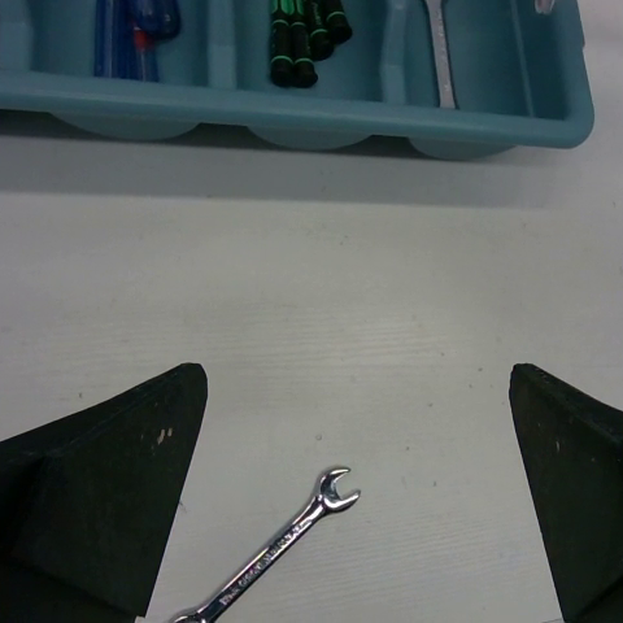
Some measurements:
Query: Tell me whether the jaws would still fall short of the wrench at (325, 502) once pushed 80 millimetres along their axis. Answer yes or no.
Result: No
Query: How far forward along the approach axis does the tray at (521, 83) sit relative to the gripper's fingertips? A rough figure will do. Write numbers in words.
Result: Three hundred twenty-one millimetres
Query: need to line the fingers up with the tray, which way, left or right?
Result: Right
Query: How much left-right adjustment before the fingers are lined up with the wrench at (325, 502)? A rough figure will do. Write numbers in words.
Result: Left: twenty-eight millimetres
